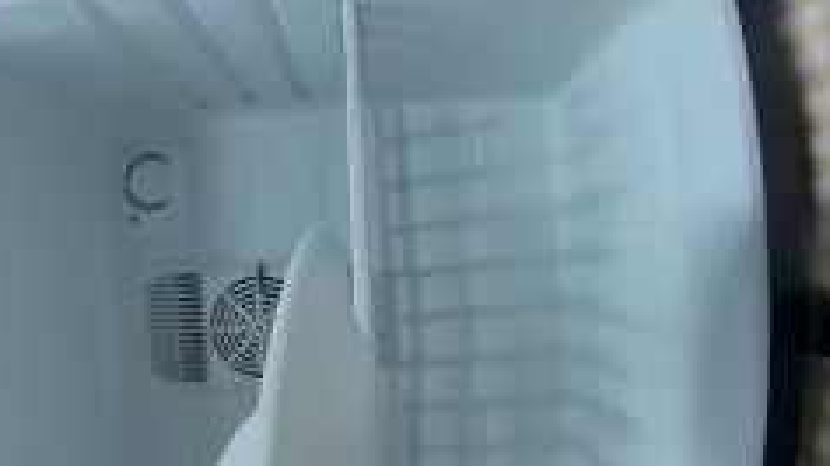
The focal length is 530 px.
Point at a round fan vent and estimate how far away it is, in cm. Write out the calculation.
Pixel: (243, 313)
Opposite edges: (231, 365), (252, 273)
Size in the image = √((252 - 231)² + (365 - 273)²) = 94 px
Real size ≈ 7.6 cm
Distance = focal length × real size / size in the image = 530 × 7.6 / 94 = 42.9 cm
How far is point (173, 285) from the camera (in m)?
0.42
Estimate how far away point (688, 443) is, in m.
0.24
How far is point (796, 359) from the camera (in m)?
0.19
